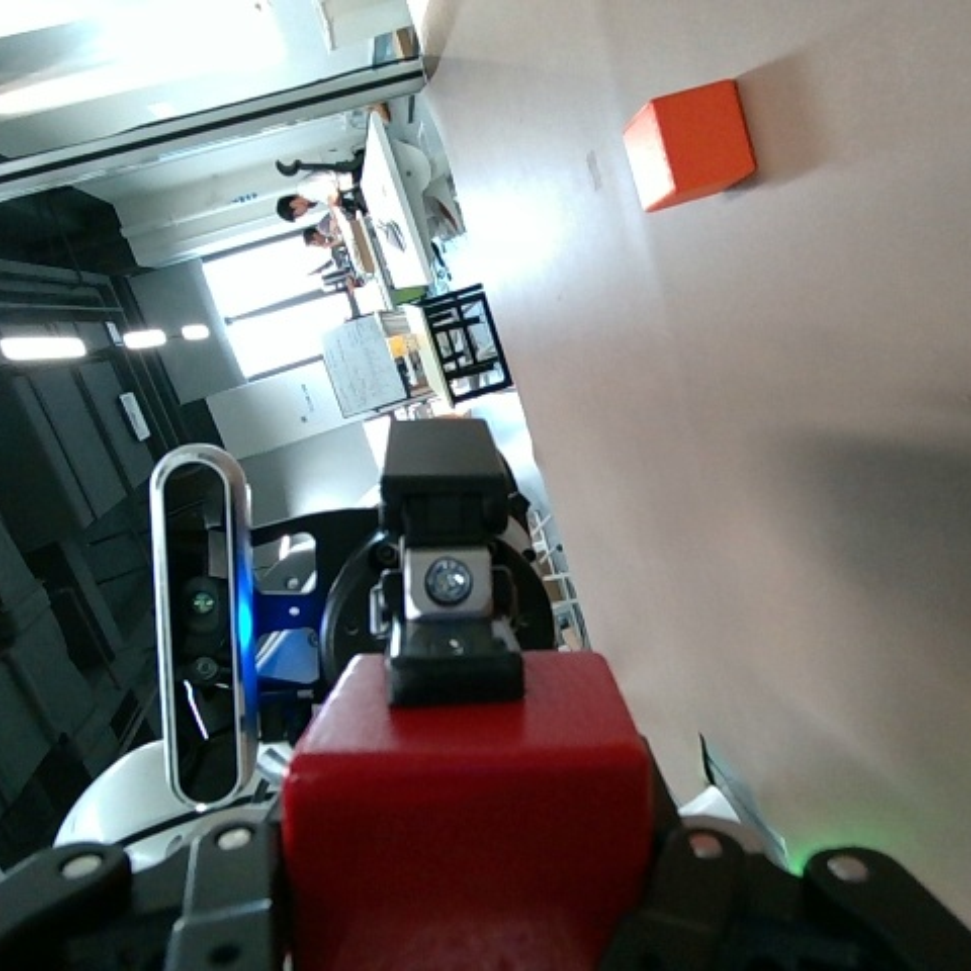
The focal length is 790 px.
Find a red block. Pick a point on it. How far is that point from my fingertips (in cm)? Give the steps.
Where the fingertips would meet: pixel (489, 773), depth ~ 16.4 cm
Red block: pixel (686, 140), depth ~ 39.5 cm
Forward = object depth - fingertip depth = 39.5 - 16.4 = 23.1 cm
Right of the fingertips ~ 8.4 cm
Down from the fingertips ~ -23.6 cm
Straight-line distance = sqrt(forward**2 + right**2 + down**2) = sqrt(23.1**2 + 8.4**2 + (-23.6)**2) = 34.1 cm
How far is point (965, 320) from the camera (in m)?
0.299
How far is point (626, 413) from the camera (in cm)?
76.9
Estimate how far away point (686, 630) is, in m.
0.808
